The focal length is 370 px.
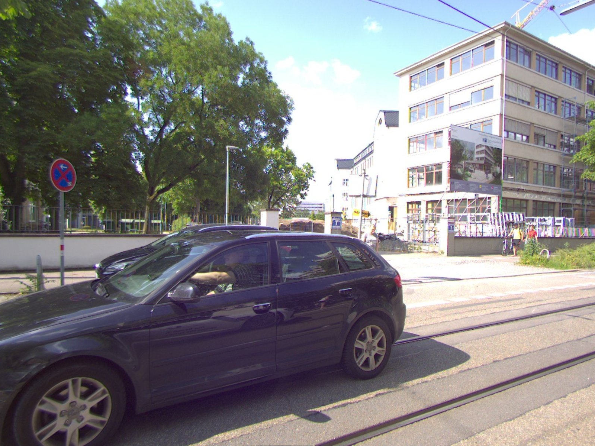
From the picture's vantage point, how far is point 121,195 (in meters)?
18.1

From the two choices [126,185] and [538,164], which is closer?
[126,185]

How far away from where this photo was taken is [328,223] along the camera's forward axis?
15.3 m

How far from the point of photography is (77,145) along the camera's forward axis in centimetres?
1667

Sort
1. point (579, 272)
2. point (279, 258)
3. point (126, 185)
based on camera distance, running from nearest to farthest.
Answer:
point (279, 258) → point (579, 272) → point (126, 185)

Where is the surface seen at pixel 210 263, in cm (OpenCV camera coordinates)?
(-71, 31, 295)

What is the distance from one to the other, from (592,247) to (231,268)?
2196 centimetres

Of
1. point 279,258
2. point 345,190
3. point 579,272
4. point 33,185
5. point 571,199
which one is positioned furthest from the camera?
point 571,199

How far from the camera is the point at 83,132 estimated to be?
59.0 feet

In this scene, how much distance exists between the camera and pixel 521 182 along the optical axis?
40.5 m

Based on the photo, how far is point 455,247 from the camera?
20.0 m

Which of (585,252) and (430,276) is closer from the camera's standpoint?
(430,276)

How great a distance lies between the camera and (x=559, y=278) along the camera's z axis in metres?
11.6

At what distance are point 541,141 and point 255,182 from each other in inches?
1631

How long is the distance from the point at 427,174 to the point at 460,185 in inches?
1272

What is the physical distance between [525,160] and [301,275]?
147 feet

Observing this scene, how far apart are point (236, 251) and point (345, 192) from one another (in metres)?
8.56

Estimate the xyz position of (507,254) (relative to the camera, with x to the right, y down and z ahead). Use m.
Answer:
(10.90, 1.60, 19.49)

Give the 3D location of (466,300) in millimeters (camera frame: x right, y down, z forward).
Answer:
(3394, 1498, 7513)

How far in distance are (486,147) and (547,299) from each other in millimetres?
16776

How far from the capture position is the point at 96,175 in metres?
17.4

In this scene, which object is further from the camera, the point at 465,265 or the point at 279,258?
the point at 465,265

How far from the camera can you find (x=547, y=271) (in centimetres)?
1378
